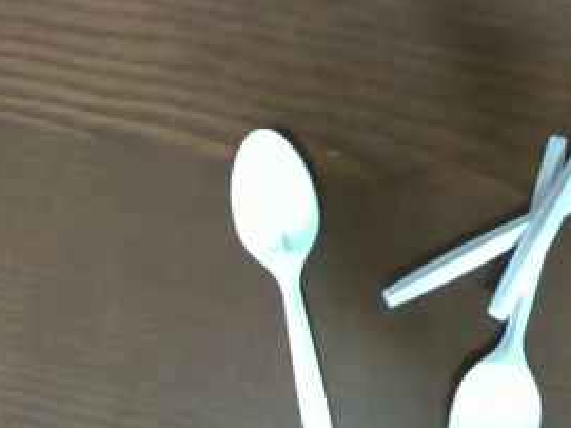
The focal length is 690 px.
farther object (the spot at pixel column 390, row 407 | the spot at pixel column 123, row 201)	spot at pixel column 123, row 201
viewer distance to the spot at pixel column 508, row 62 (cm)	32
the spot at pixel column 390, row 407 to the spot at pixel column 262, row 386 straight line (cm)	6
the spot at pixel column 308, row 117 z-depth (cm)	33
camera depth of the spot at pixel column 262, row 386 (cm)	30
